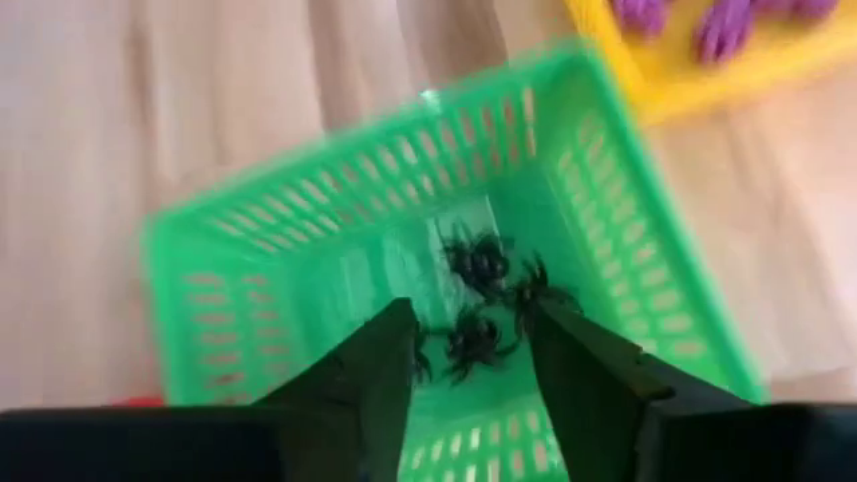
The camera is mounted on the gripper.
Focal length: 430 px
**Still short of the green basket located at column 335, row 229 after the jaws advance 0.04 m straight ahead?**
yes

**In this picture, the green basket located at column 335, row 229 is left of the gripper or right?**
left

